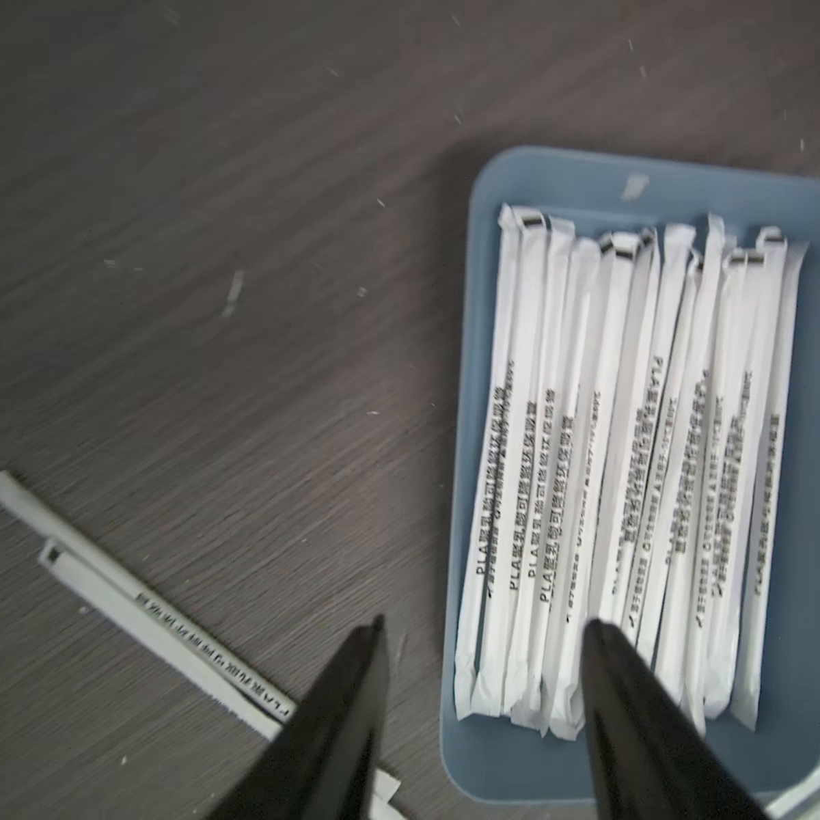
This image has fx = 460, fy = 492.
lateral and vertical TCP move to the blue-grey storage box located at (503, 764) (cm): right: 1 / down: 15
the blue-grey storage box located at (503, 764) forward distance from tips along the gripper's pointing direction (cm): 5
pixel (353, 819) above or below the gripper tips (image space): below
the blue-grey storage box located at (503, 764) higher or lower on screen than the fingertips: lower
